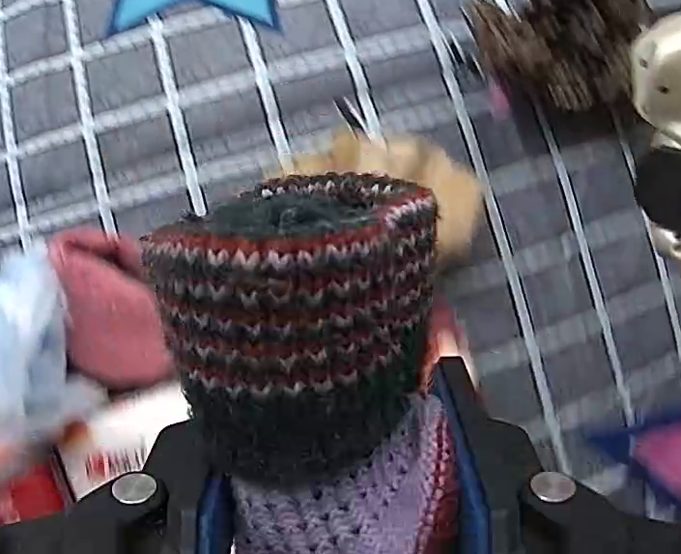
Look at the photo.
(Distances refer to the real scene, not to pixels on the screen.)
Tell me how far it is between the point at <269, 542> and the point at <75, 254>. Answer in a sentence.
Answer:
My estimate is 15.0 cm.
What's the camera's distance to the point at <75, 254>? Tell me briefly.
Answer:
Close to 20.1 cm.
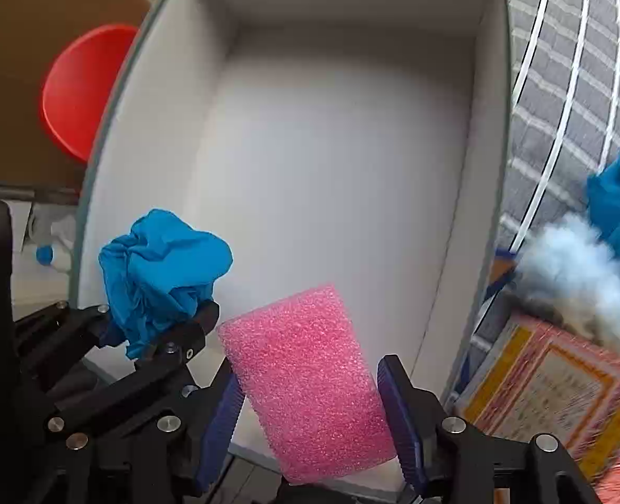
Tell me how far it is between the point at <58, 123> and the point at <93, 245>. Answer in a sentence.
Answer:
My estimate is 41.9 cm.
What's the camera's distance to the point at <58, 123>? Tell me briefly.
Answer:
Close to 38.7 cm.
